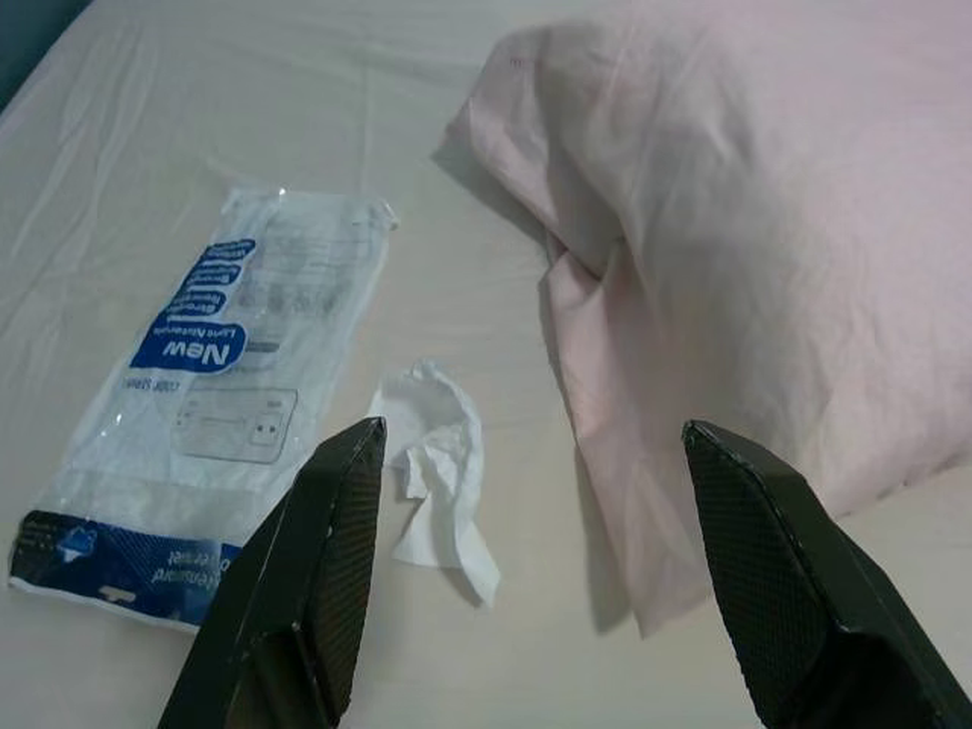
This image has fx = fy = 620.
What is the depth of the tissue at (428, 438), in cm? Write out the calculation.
Actual size ~ 11.9 cm
Endpoints: (416, 365), (451, 573)
Size in pixels = sqrt((451 - 416)**2 + (573 - 365)**2) = 211 px
Depth = focal length * actual size / size in pixels = 620 * 11.9 / 211 = 35.0 cm
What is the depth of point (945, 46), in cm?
34.2
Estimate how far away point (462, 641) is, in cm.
32.7
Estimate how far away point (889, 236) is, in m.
0.276
